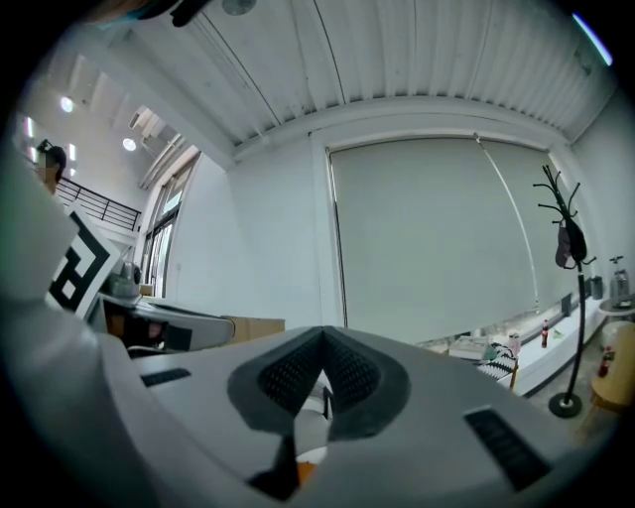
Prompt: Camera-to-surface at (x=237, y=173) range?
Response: Approximately 1402 millimeters

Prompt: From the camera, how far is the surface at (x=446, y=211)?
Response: Approximately 913 millimeters

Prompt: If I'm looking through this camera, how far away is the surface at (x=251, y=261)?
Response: Approximately 1073 millimeters

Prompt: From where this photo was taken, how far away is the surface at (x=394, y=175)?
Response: Approximately 1081 millimeters

